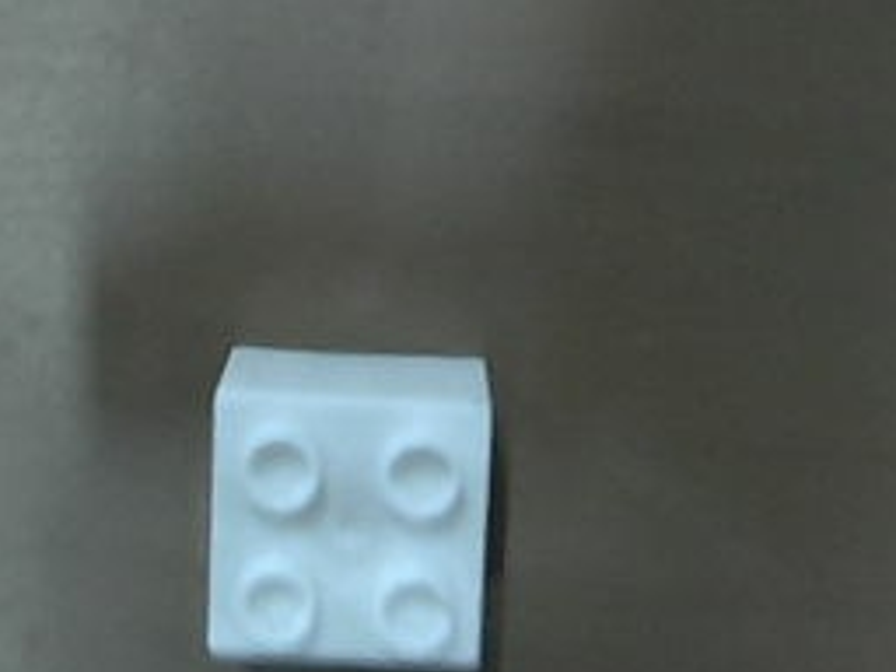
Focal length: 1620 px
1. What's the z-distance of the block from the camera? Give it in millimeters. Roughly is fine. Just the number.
189
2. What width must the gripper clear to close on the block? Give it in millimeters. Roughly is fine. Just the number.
32
